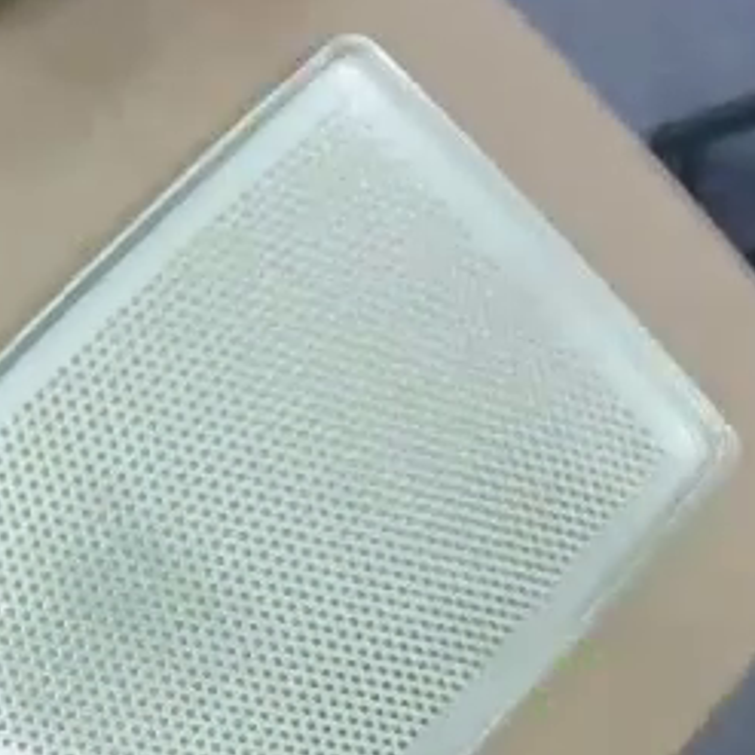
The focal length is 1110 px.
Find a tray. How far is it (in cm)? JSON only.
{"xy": [331, 456], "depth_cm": 54.3}
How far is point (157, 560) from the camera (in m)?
0.533
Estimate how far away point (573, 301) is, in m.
0.560
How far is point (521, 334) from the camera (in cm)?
55.7
